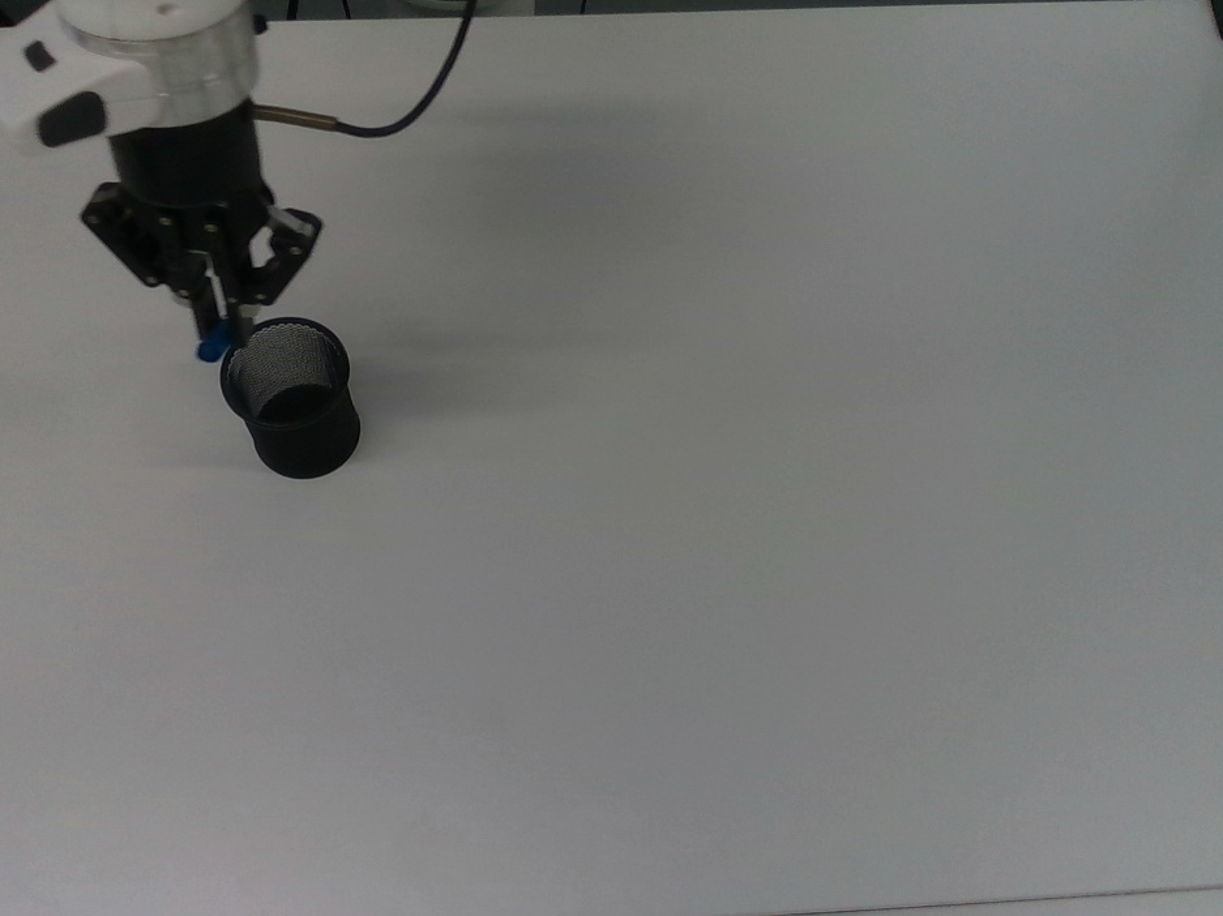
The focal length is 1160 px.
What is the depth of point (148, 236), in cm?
68.0
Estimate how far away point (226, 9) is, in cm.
53.3
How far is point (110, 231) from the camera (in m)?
0.653
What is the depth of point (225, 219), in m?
0.634
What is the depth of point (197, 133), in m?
0.570
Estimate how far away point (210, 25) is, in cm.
52.6
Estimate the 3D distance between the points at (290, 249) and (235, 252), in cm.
3.6
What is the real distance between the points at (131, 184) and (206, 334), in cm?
13.4
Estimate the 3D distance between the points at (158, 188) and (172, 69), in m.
0.077
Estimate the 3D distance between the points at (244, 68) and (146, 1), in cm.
6.3
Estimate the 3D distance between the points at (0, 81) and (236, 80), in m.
0.104
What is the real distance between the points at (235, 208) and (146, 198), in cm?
4.8
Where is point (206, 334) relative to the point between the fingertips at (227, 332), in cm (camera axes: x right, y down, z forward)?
-1.0, 0.3, -1.0
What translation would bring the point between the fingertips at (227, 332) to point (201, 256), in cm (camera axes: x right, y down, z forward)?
-0.5, -4.1, -3.6
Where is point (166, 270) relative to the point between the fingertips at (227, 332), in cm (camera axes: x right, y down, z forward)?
-2.4, -3.1, -4.4
